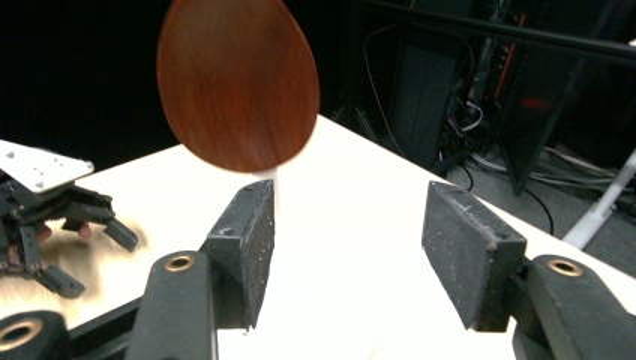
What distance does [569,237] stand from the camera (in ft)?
4.233

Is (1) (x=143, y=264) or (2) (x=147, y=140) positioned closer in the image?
(1) (x=143, y=264)

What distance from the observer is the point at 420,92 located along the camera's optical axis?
1349 millimetres

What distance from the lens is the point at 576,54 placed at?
829 mm

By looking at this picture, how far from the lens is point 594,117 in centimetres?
175.0

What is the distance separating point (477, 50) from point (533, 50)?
0.760 ft

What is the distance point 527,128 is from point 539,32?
56.0cm

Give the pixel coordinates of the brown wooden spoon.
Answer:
[239, 83]

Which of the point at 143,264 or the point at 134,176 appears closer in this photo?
the point at 143,264

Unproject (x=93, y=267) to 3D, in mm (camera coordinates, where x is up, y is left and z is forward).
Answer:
(-105, 267, 387)

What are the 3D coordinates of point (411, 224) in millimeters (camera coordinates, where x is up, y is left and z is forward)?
(-60, -126, 436)

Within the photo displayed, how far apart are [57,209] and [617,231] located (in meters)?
1.884

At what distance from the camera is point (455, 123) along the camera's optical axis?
1.544 meters

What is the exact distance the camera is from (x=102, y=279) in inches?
14.67

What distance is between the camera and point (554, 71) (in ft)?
3.870

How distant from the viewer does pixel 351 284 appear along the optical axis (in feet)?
1.173

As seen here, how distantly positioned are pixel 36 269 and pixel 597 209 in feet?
5.710

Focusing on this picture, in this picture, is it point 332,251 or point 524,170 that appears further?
point 524,170
